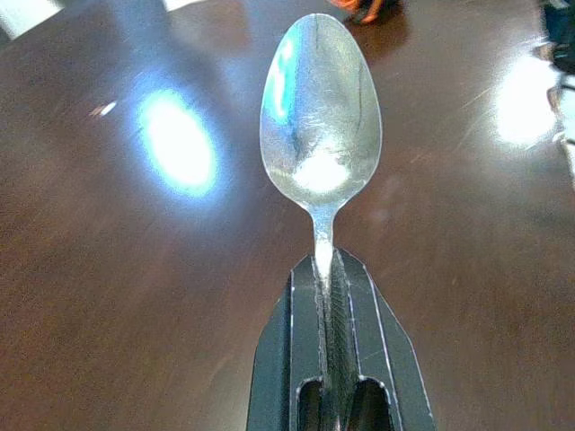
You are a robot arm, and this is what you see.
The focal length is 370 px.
> Find a spoon and give the pixel.
(322, 144)
> is the spot at (510, 348) closer than 10 cm to the camera
(yes/no)
No.
> distance camera the spot at (174, 109)
Give it in cm.
31.1
